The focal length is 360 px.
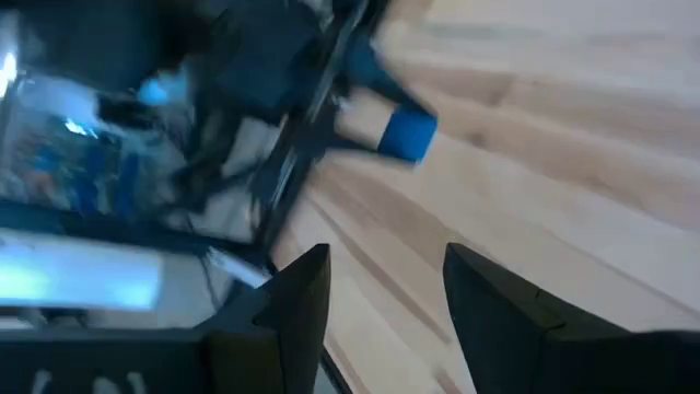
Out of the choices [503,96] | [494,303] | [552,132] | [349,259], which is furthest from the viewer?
[349,259]

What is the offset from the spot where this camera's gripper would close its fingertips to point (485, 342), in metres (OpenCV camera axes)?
(0.019, 0.013, -0.030)

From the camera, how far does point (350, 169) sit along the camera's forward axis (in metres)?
0.497

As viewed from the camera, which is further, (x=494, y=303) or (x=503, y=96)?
(x=503, y=96)

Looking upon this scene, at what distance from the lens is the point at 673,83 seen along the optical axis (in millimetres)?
257

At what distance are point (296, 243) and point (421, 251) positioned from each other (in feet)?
0.756

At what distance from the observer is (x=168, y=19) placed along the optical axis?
0.192m

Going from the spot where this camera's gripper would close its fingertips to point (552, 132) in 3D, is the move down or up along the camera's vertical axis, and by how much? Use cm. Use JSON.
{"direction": "up", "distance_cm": 7.7}

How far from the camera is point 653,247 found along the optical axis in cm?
24.2

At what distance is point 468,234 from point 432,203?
0.056 metres

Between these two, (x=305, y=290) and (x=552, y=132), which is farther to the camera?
(x=552, y=132)

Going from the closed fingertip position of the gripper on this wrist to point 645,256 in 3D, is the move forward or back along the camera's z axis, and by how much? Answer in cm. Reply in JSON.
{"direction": "forward", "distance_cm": 13.5}

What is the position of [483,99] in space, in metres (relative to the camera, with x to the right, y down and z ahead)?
(0.136, -0.104, 0.369)

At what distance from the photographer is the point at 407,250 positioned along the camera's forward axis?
1.290ft

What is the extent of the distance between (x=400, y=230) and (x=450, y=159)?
0.315 feet

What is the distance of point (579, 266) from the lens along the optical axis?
0.271 m

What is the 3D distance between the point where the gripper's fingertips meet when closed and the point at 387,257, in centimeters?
30.6

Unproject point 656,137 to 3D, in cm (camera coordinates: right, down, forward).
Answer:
(22.1, -4.5, 25.6)

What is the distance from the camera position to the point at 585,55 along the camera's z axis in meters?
0.306

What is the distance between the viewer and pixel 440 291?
1.154ft

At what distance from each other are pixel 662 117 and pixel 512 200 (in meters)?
0.121

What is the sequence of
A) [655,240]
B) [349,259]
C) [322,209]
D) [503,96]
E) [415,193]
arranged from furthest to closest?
[322,209]
[349,259]
[415,193]
[503,96]
[655,240]

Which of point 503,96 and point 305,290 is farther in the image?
point 503,96

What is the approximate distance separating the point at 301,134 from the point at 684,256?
27.0 cm

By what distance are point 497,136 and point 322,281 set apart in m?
0.311

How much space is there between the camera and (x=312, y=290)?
78mm

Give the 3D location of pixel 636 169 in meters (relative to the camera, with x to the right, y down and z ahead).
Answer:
(0.209, -0.022, 0.260)
